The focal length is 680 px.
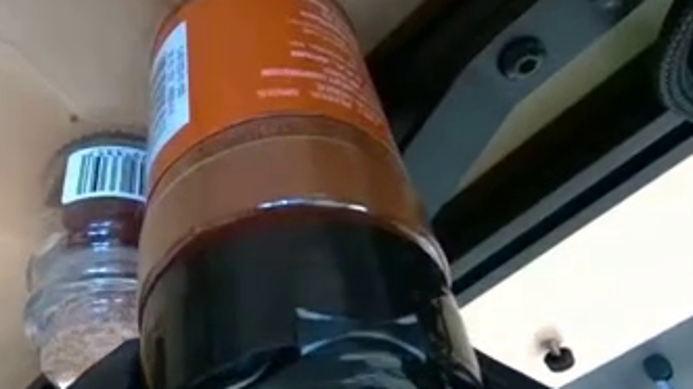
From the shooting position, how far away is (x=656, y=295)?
0.265m

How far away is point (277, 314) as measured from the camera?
0.076 metres

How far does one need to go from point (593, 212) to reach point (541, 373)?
0.115 m

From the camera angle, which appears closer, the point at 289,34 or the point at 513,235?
the point at 289,34

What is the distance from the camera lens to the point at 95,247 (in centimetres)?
14.0

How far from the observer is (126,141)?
6.45 inches

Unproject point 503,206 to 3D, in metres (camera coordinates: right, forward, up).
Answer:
(0.042, 0.195, -0.004)

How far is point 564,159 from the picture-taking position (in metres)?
0.191

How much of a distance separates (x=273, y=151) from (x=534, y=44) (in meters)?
0.073

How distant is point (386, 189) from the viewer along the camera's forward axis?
0.097 meters

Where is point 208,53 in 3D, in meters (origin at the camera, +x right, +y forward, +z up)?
(-0.024, 0.114, 0.024)

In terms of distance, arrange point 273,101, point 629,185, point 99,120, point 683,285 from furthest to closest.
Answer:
1. point 683,285
2. point 629,185
3. point 99,120
4. point 273,101

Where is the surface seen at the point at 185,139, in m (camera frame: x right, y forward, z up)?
(-0.025, 0.101, 0.008)

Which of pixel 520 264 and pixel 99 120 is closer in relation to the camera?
pixel 99 120

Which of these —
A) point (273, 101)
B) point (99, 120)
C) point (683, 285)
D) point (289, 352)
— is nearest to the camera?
point (289, 352)

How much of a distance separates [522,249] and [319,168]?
0.392 ft

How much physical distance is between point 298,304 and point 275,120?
3.3cm

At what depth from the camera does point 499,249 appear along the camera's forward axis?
0.658 ft

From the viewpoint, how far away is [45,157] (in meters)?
0.167

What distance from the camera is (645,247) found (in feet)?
0.804

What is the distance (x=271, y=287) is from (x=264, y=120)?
0.030 metres

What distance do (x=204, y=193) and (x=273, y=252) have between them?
0.016 metres

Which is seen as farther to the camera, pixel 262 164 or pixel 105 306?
pixel 105 306
